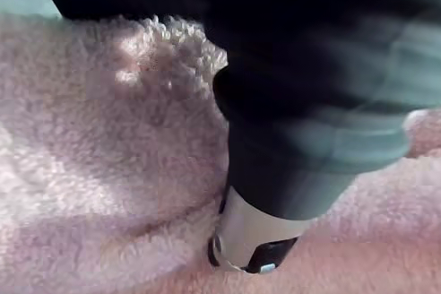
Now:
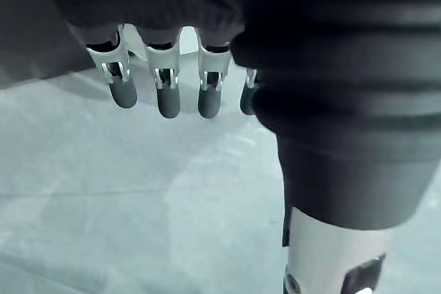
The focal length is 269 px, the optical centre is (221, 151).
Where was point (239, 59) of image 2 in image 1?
on the gripper
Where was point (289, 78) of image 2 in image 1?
on the gripper
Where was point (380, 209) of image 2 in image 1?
moved
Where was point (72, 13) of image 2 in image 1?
on the gripper
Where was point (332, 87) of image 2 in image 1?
on the gripper
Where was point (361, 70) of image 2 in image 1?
on the gripper
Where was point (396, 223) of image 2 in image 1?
moved
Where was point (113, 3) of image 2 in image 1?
on the gripper
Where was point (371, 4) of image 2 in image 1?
on the gripper
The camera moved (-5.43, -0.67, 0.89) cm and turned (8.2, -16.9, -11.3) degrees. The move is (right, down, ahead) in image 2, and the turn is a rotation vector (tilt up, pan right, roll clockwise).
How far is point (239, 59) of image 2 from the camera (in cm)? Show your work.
Match in image 1: it moves with the camera, so can't triangulate
Estimated depth ≈ 6.4 cm
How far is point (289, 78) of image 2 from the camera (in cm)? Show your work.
Match in image 1: it moves with the camera, so can't triangulate
Estimated depth ≈ 5.6 cm
